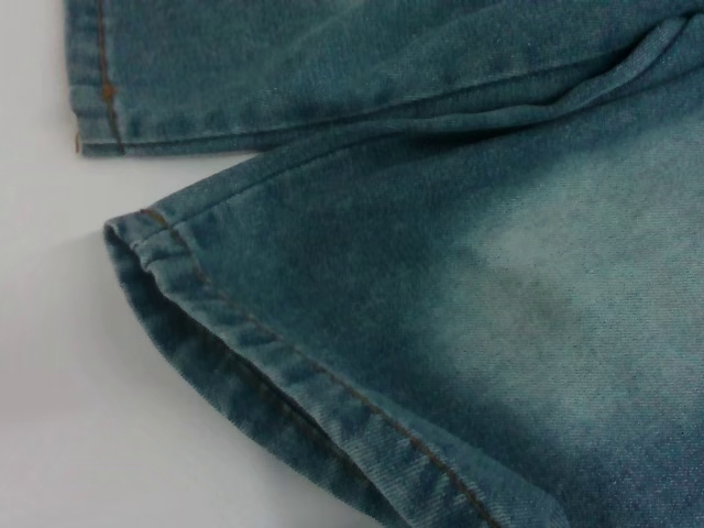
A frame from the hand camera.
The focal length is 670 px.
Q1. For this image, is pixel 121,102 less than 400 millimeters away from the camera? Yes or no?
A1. yes

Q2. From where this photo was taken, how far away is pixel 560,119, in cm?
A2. 25.6

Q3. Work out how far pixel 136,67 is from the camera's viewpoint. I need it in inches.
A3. 10.3

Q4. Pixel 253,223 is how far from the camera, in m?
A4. 0.249

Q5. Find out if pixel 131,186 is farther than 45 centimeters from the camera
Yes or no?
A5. no

